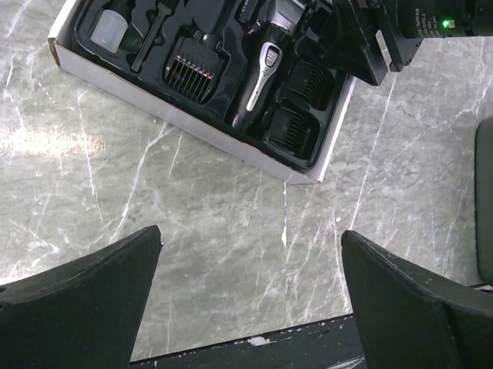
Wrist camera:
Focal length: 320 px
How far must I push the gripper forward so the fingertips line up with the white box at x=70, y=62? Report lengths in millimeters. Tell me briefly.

About 174 millimetres, forward only.

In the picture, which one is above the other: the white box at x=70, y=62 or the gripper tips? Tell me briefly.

In the picture, the white box at x=70, y=62 is above the gripper tips.

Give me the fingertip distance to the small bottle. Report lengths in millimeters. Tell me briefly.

Estimated at 230 millimetres.

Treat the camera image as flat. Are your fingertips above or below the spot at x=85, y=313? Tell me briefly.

In the camera image, the fingertips are above the spot at x=85, y=313.

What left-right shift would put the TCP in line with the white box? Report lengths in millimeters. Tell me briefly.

Just about 158 millimetres to the left.

